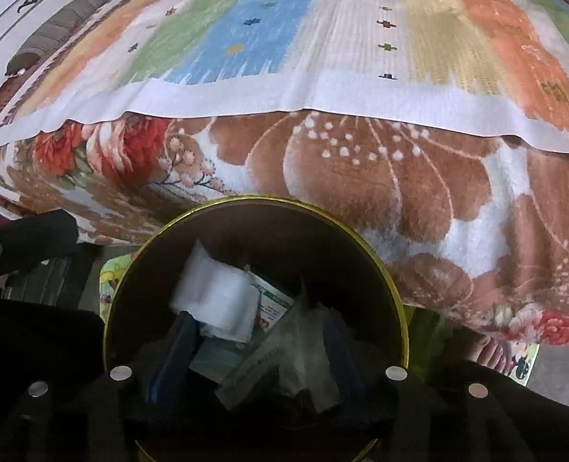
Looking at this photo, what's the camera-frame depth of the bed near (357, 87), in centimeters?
About 18.6 cm.
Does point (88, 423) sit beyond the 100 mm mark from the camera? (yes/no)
No.
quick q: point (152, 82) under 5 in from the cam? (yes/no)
No.
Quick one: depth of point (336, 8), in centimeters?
About 25.5 cm.
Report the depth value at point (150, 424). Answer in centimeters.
About 5.8 cm.
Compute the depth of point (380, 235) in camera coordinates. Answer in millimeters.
About 213 mm.
